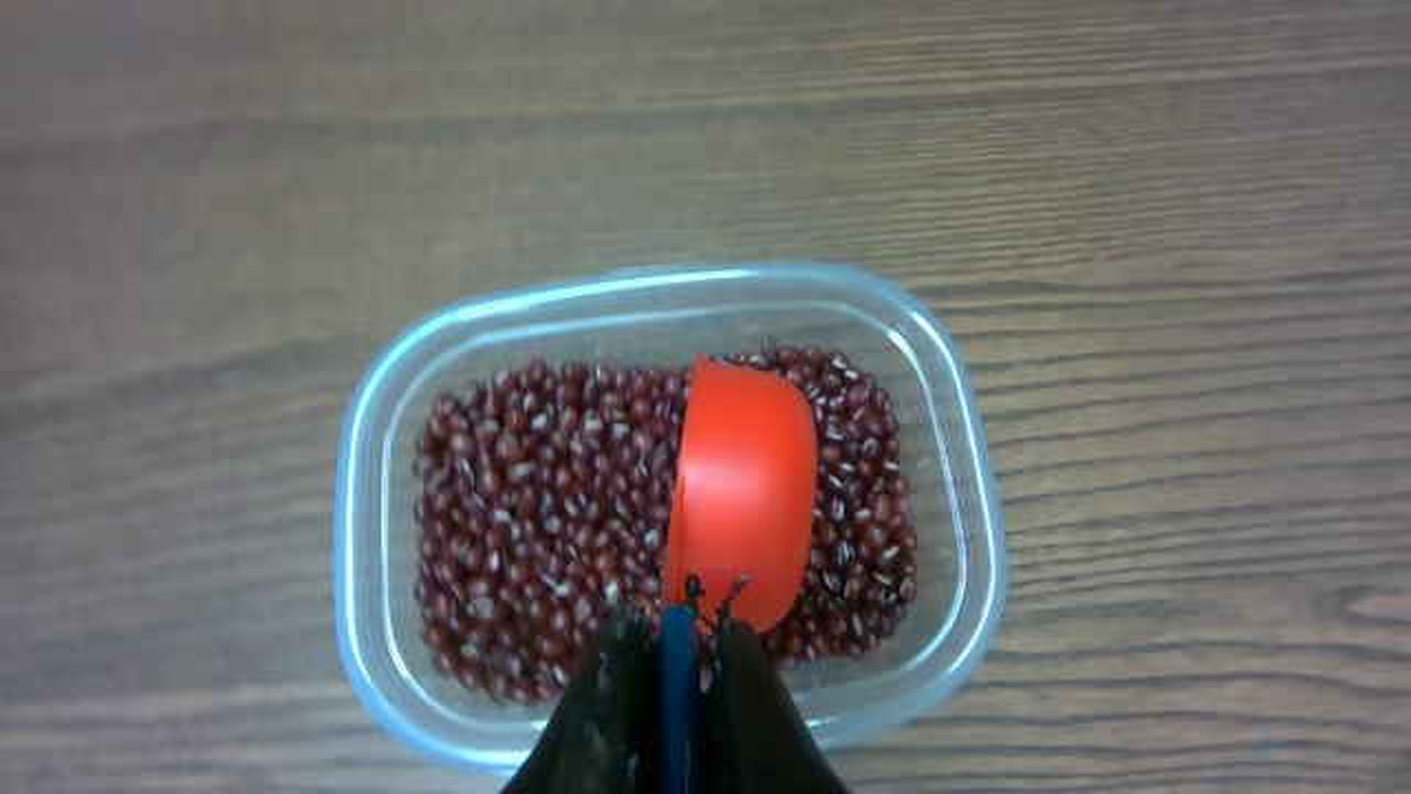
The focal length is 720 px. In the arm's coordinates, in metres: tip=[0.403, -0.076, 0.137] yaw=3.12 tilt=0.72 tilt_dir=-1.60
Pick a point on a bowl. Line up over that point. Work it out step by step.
Bowl: at (653, 316)
Spot straight below the gripper: (696, 626)
Offset right in the image ≈ -0.013 m
Offset up in the image ≈ 0.081 m
Image right, in the arm's axes = (cos(yaw), sin(yaw)) = (cos(3.12), sin(3.12)) = (-1.000, 0.022)
Image up, in the arm's axes = (-sin(yaw), cos(yaw)) = (-0.022, -1.000)
Move = offset right · image right + offset up · image up = -0.013 · (-1.000, 0.022) + 0.081 · (-0.022, -1.000) = (0.011, -0.081) m
Goal = tip + move = (0.403, -0.076) + (0.011, -0.081) = (0.414, -0.157) m
Length of the move = √(0.011² + (-0.081)²) = 0.082 m
Lined up before the move (within 0.02 m)? 0.082 ≥ 0.02, so no
